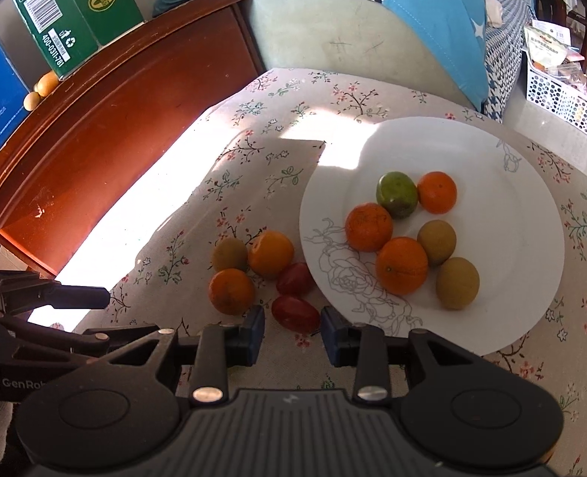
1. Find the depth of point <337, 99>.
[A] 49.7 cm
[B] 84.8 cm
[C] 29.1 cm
[C] 29.1 cm
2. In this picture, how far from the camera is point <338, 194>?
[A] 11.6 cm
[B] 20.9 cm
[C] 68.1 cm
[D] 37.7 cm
[B] 20.9 cm
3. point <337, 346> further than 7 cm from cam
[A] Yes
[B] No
[A] Yes
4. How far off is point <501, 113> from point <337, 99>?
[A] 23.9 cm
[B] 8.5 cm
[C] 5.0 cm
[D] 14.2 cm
[A] 23.9 cm
